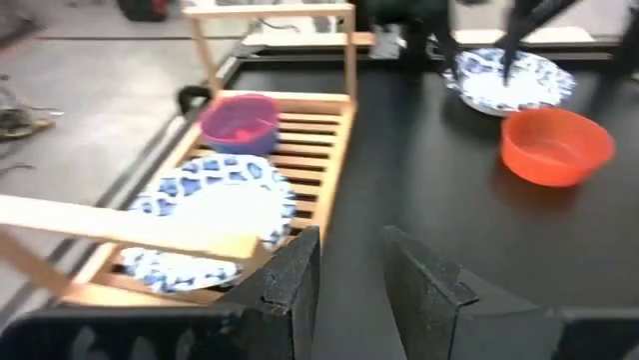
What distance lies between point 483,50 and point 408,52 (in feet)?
0.43

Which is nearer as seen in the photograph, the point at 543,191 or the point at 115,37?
the point at 543,191

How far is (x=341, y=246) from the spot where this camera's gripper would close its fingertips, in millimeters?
268

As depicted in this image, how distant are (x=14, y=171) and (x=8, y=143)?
386 millimetres

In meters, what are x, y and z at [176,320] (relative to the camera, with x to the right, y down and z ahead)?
(-0.016, 0.015, 0.035)

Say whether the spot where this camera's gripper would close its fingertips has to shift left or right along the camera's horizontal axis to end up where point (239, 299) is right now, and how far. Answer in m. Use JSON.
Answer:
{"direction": "left", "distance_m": 0.026}

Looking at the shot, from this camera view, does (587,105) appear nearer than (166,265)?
No

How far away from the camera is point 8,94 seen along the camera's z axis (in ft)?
8.25

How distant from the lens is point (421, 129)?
501mm

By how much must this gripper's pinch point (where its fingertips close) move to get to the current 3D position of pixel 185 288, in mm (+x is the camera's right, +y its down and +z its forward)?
(-133, 75, 179)

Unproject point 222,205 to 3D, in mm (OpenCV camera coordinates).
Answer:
(-120, 27, 388)

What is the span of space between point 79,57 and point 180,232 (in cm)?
389.4

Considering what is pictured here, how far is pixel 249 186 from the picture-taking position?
396 millimetres

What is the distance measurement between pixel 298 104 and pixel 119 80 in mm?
2824

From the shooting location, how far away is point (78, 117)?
2.35 metres

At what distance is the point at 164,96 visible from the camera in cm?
245.0

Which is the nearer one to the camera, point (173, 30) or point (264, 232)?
point (264, 232)

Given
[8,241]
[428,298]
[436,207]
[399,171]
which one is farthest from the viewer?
[399,171]

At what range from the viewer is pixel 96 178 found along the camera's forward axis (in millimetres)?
1855

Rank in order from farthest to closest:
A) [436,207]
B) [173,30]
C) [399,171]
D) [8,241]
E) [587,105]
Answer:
1. [173,30]
2. [587,105]
3. [399,171]
4. [436,207]
5. [8,241]

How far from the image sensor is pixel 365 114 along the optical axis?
540 millimetres

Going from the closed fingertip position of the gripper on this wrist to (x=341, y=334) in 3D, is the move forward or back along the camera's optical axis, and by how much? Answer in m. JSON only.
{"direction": "forward", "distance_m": 0.197}

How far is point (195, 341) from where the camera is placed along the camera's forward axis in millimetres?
36

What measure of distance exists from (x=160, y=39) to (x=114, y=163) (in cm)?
189.0

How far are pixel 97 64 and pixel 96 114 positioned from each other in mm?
951

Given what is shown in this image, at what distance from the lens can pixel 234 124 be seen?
51.5 centimetres

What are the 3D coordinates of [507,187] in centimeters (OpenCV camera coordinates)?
(23.6, 0.5, 40.8)
